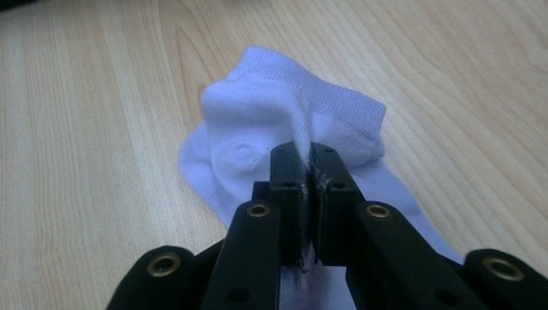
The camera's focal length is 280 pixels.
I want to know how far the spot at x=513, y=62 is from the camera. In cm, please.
Around 16.1 cm.

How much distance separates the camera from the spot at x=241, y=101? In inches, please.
Around 4.1 in.

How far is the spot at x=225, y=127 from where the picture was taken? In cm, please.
Around 11.4 cm.

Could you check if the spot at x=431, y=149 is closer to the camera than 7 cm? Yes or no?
No.

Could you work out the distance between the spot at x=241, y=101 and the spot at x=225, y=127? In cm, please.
Around 1.6 cm.

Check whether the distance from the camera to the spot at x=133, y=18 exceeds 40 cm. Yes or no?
No.

